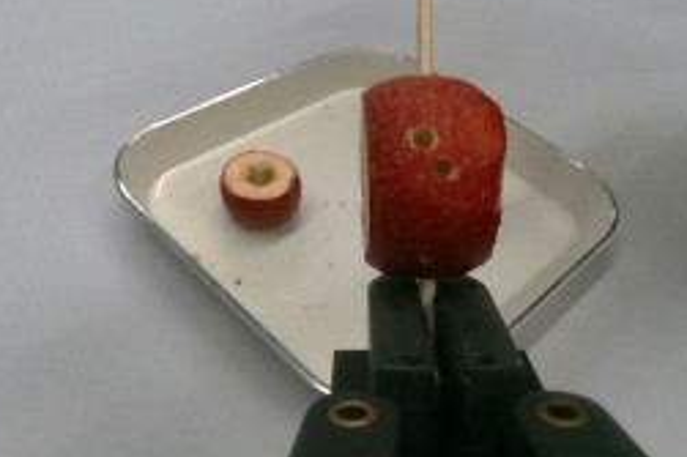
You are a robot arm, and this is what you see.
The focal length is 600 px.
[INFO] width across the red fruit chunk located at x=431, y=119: 20 mm
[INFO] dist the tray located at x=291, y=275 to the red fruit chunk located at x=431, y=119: 128 mm
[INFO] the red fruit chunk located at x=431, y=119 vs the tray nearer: the red fruit chunk
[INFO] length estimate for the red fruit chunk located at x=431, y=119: 31 mm
